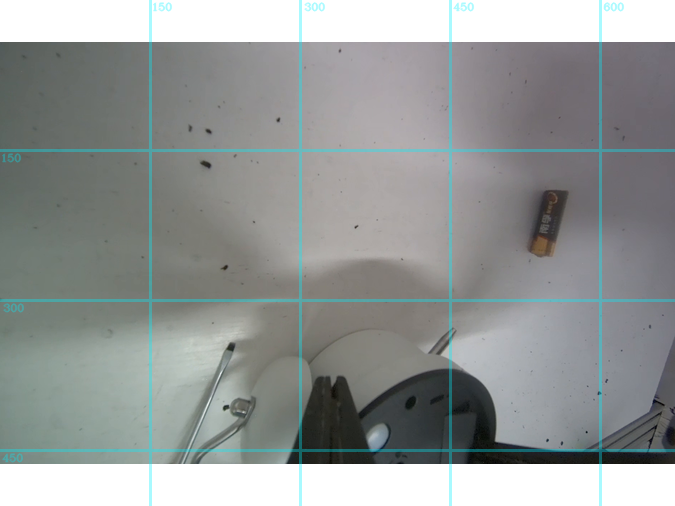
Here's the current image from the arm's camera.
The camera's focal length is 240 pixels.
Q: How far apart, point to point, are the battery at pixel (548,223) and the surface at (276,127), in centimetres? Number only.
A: 21.3
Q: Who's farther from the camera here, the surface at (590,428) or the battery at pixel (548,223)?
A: surface at (590,428)
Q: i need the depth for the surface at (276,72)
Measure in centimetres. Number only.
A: 10.6
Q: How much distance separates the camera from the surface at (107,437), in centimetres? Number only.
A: 11.0
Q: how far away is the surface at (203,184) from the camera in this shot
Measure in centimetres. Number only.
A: 10.4
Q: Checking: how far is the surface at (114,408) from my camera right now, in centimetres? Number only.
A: 10.8
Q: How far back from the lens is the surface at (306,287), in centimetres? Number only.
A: 13.3
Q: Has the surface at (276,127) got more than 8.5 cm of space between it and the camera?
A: yes
